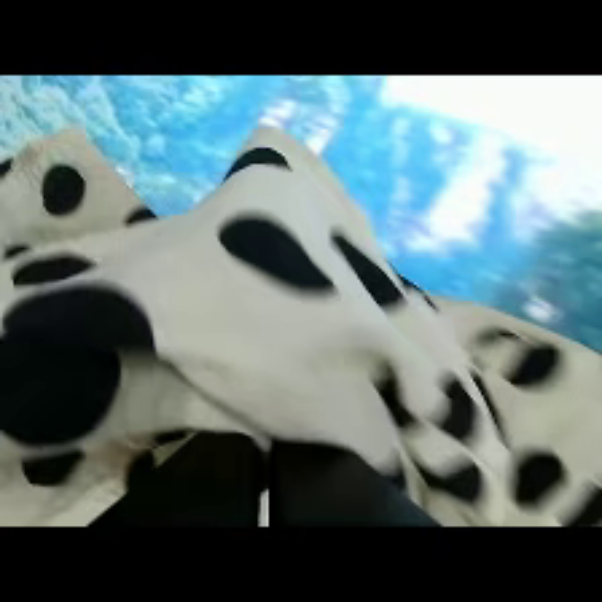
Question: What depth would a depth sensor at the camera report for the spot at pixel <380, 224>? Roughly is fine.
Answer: 12 inches

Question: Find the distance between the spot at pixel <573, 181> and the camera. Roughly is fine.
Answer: 11 inches

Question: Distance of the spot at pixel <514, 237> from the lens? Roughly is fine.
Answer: 11 inches

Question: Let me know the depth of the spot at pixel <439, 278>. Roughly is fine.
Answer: 12 inches

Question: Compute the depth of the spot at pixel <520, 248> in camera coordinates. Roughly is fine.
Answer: 11 inches

